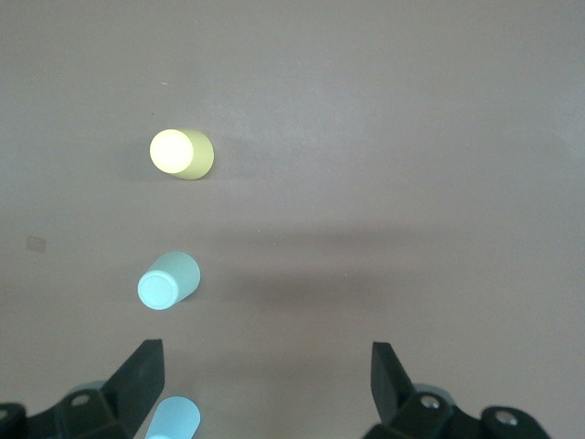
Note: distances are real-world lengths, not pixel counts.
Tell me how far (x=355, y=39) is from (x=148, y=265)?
0.468m

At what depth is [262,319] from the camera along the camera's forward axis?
0.573 m

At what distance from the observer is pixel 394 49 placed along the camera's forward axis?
1.706ft

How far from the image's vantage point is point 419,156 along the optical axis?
540mm

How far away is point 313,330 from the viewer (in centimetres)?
57.5

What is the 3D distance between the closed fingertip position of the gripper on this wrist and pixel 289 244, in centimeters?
39.4

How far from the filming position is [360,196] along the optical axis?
54.8 centimetres

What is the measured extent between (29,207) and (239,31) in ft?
1.381

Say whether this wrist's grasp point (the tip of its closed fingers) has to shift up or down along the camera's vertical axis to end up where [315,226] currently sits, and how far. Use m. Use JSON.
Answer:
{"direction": "up", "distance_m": 0.051}

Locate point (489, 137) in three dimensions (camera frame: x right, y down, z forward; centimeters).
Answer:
(29.8, -12.7, 53.7)

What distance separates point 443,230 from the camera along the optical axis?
55.5 cm

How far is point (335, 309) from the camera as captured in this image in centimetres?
57.1

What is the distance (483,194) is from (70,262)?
0.661 m

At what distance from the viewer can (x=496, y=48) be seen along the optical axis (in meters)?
0.520

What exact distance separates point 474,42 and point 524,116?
0.442 feet

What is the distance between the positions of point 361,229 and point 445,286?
167 mm

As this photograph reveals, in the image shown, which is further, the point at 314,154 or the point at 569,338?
the point at 569,338

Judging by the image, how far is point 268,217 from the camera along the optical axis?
0.552 meters

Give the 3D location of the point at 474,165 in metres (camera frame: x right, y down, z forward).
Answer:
(0.278, -0.085, 0.542)

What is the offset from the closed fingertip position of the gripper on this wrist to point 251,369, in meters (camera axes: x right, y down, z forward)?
(-0.060, 0.187, 0.420)

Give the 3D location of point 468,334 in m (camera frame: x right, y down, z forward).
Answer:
(0.285, 0.186, 0.577)

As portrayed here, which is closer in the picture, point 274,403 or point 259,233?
point 259,233

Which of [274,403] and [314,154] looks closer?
[314,154]

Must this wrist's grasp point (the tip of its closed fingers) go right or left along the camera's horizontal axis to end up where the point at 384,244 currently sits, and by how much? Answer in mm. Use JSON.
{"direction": "right", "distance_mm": 152}

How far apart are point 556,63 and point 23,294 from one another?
90.3 centimetres
